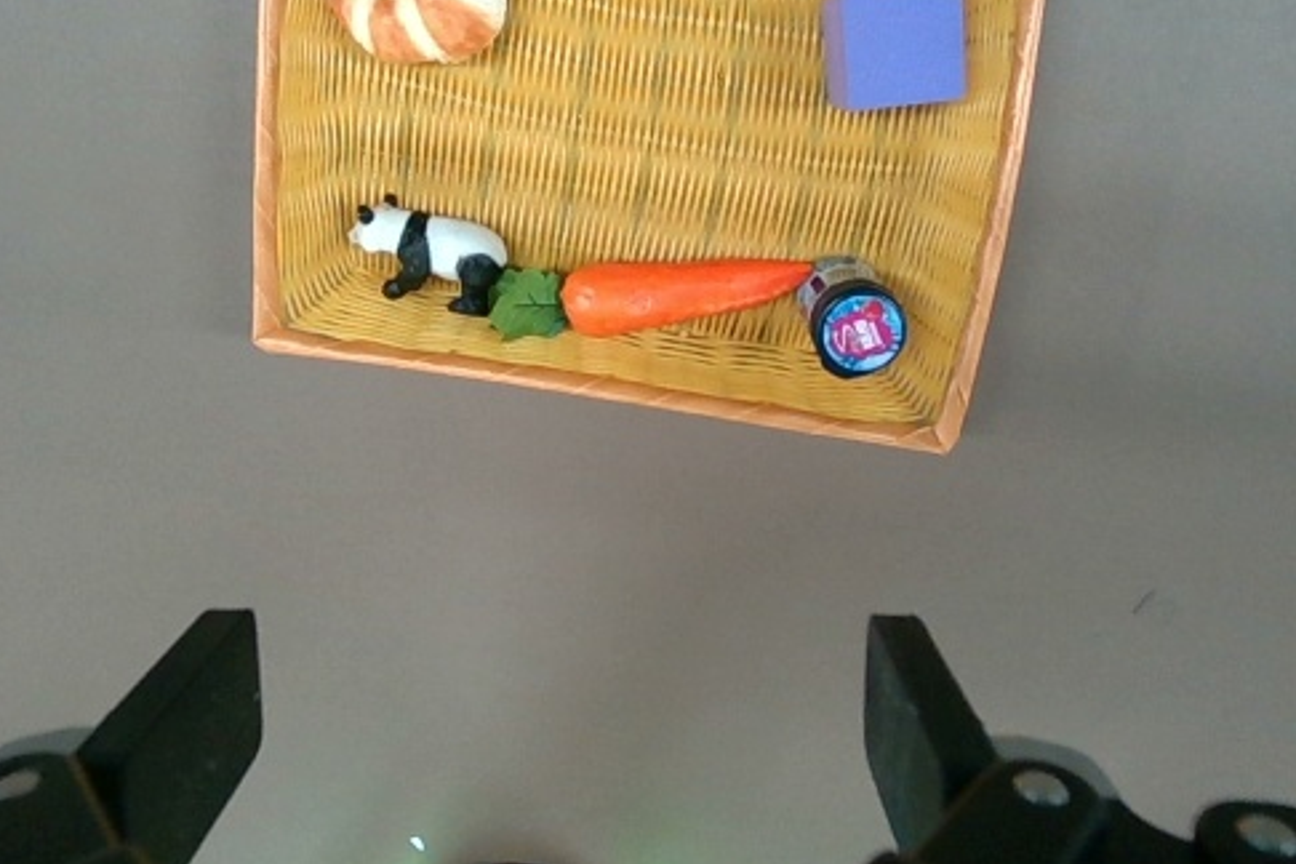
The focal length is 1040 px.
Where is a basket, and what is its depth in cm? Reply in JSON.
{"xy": [646, 116], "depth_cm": 59.5}
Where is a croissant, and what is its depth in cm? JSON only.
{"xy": [438, 6], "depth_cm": 53.7}
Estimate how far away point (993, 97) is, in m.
0.537
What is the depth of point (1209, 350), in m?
0.621
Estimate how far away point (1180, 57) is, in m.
0.584
